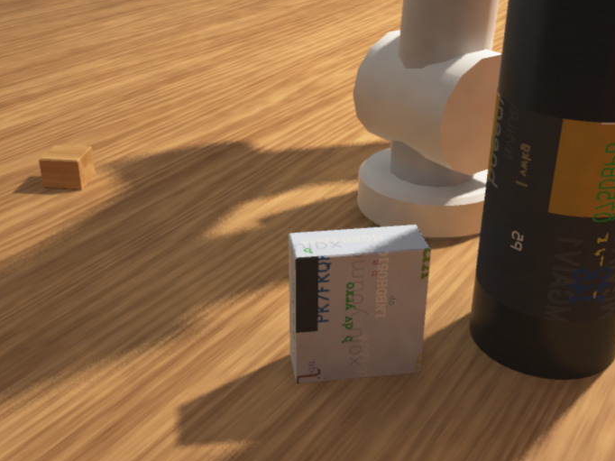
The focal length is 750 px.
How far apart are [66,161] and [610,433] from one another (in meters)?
0.476

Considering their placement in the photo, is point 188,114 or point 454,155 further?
point 188,114

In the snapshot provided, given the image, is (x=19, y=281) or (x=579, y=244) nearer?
(x=579, y=244)

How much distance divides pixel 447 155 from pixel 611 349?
17.8 cm

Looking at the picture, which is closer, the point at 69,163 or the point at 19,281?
the point at 19,281

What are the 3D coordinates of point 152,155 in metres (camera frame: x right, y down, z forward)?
(-0.152, -0.074, 0.733)

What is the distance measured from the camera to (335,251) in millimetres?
397

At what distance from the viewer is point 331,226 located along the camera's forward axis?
1.971 feet

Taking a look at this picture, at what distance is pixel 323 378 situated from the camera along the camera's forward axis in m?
0.430

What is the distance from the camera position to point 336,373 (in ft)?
1.412

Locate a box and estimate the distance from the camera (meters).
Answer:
[357, 302], 0.410 meters

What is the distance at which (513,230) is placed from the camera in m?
0.409

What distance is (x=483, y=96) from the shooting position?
0.542 m

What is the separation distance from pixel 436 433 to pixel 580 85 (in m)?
0.189

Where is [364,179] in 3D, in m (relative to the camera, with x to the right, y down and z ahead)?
(0.046, -0.040, 0.602)

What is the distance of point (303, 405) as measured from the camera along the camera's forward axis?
0.414 m

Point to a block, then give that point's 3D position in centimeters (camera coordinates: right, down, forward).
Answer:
(67, 167), at (-21.0, -5.5, 65.1)

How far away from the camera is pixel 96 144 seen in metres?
0.759

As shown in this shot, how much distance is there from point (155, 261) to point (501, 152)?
0.270m
